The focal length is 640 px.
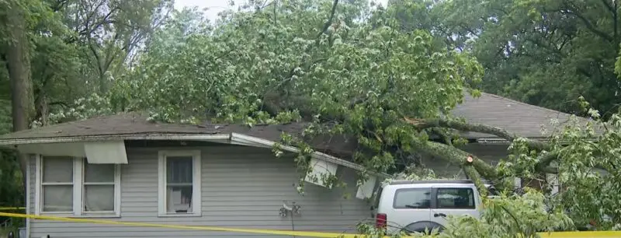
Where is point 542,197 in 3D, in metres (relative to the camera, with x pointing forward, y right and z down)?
(4.99, 1.83, 0.61)

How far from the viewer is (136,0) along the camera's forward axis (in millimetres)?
28875

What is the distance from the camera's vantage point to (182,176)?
463 inches

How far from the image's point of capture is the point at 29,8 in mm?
15883

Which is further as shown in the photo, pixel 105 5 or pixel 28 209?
pixel 105 5

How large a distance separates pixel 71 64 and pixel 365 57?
50.0ft

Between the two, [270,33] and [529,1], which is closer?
[270,33]

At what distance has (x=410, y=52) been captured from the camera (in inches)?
444

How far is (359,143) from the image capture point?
11.3 meters

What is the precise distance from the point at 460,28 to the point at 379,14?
20.7m

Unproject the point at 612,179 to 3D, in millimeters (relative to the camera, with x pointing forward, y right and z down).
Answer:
(6590, 3133, 623)

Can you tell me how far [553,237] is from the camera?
5602mm

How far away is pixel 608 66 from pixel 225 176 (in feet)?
58.3

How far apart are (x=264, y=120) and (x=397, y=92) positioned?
2661 millimetres

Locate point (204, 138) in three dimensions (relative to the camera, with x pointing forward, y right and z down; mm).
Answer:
(10695, -1782, 320)

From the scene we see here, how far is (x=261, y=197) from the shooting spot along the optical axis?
11.7 metres

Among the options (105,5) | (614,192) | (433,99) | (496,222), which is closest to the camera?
(496,222)

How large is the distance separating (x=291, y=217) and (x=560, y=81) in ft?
57.1

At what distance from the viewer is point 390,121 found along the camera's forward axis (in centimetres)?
1080

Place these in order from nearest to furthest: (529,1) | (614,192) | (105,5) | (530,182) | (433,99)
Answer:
1. (614,192)
2. (530,182)
3. (433,99)
4. (529,1)
5. (105,5)

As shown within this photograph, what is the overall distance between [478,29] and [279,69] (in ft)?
73.8

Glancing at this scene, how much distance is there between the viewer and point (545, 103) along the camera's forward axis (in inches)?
1014

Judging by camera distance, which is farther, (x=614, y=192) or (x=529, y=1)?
(x=529, y=1)
